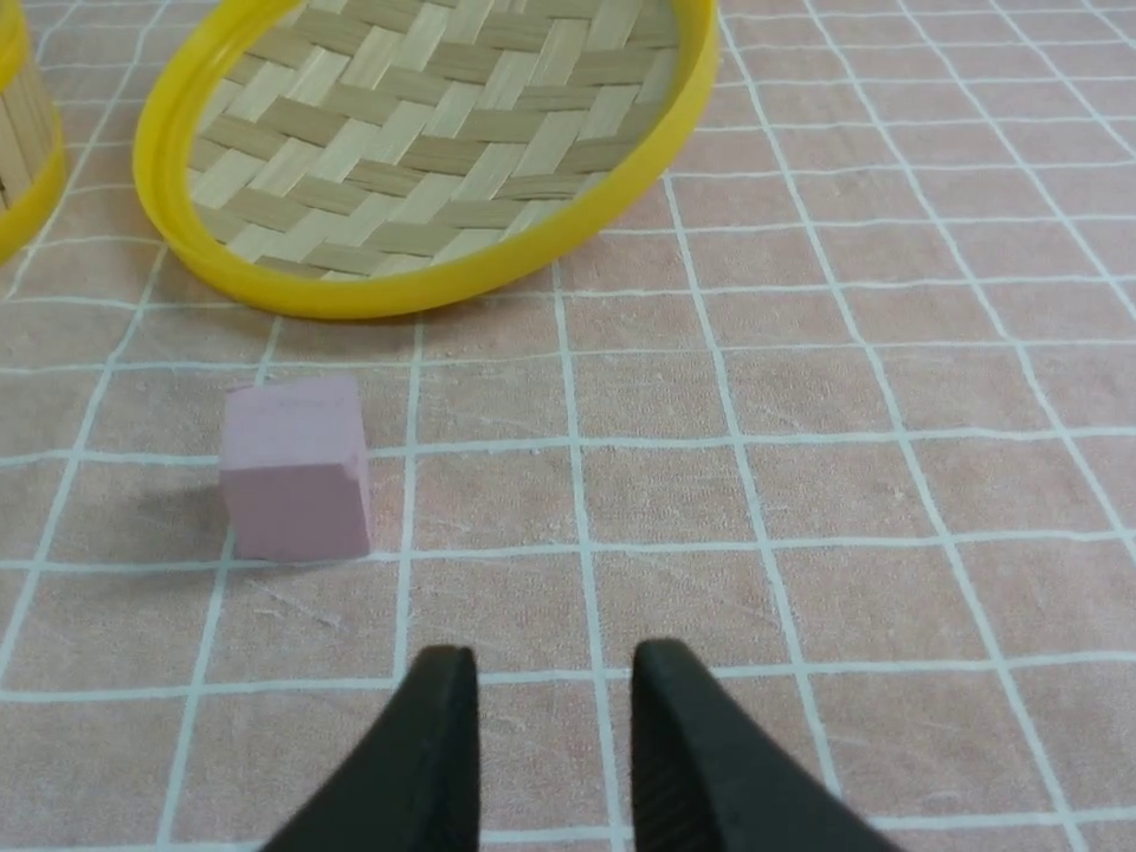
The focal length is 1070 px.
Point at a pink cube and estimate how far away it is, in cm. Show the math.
Pixel: (292, 424)
Endpoints: (287, 383), (301, 562)
Size in pixels = √((301 - 287)² + (562 - 383)²) = 180 px
Physical size ≈ 4.7 cm
Depth = focal length · physical size / size in pixels = 1070 · 4.7 / 180 = 27.9 cm
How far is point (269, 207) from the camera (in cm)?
40.6
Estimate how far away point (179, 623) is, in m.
0.272
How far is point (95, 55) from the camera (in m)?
0.533
